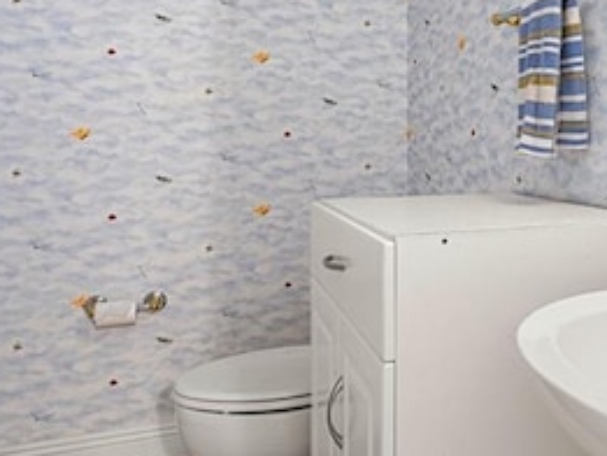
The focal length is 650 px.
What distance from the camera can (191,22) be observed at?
226cm

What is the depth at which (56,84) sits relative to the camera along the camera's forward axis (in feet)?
7.36

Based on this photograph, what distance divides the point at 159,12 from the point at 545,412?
181 cm

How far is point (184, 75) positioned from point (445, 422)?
5.37ft

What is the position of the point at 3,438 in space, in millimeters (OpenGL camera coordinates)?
(-857, -614, -2373)

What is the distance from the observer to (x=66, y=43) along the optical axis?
223cm

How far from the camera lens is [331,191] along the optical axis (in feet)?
7.91

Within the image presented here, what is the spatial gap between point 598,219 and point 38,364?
187cm

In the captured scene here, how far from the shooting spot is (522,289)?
97cm

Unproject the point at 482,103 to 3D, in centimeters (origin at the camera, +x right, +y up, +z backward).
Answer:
(50, 35, -175)

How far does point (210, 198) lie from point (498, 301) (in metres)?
1.52

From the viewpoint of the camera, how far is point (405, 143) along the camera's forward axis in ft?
7.92

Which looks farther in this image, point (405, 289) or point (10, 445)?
point (10, 445)

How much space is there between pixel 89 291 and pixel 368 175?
964 mm

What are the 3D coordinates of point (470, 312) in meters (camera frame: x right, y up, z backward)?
(0.25, -0.13, -0.96)

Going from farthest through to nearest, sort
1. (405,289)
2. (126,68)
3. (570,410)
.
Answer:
(126,68), (405,289), (570,410)

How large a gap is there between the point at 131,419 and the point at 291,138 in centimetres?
105

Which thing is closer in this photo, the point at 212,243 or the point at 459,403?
the point at 459,403

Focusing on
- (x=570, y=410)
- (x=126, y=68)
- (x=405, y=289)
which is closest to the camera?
(x=570, y=410)

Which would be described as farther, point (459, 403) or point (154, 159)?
point (154, 159)

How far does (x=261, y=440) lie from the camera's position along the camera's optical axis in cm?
178

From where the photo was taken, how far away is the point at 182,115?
7.56 ft

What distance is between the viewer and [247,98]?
2.33 meters
